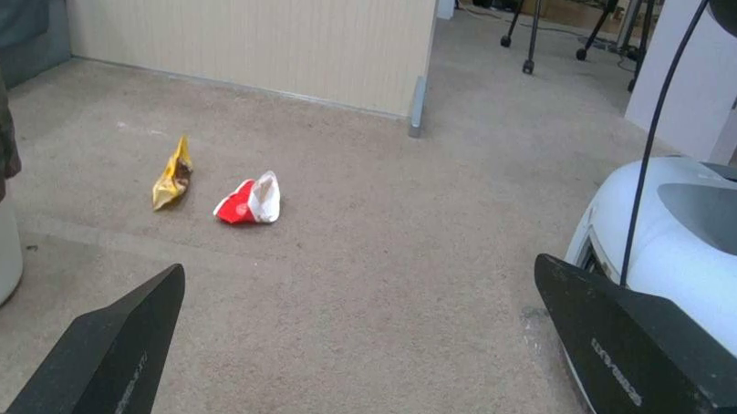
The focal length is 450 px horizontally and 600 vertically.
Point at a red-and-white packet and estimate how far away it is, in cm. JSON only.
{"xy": [250, 201], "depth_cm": 92.2}
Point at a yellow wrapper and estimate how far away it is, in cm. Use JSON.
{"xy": [171, 179], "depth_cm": 97.8}
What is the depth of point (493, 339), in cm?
76.1
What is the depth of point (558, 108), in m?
1.81
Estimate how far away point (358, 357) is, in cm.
69.6
